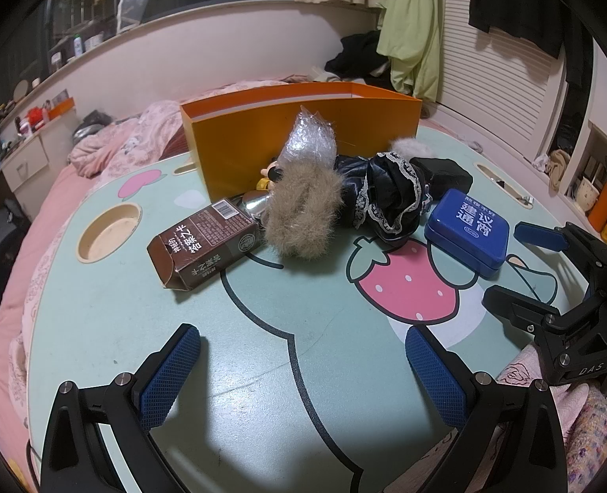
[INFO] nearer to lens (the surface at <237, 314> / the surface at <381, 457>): surface at <381, 457>
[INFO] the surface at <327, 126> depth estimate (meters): 0.14
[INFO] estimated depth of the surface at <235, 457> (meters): 0.07
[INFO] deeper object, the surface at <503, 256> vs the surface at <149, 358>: surface at <503, 256>
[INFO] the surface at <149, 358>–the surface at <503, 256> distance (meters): 0.20
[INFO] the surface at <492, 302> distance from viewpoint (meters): 0.11
